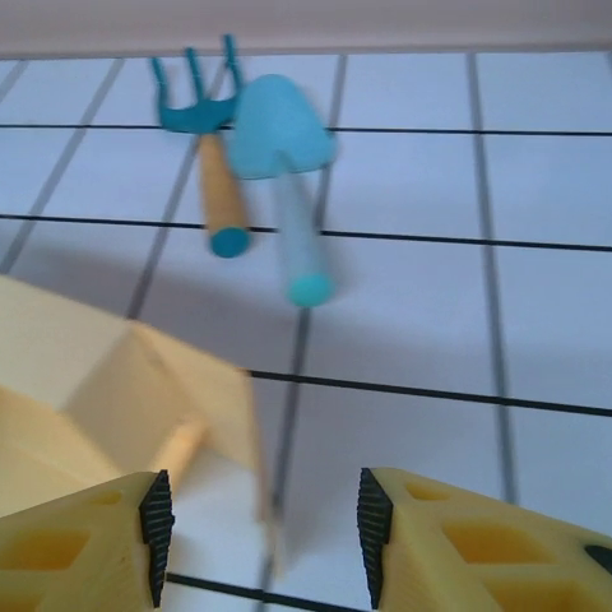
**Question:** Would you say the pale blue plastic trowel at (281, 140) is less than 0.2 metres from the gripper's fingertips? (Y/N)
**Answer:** N.

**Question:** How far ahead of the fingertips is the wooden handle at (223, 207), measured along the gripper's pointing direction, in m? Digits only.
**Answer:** 0.230

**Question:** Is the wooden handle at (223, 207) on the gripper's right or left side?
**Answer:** left

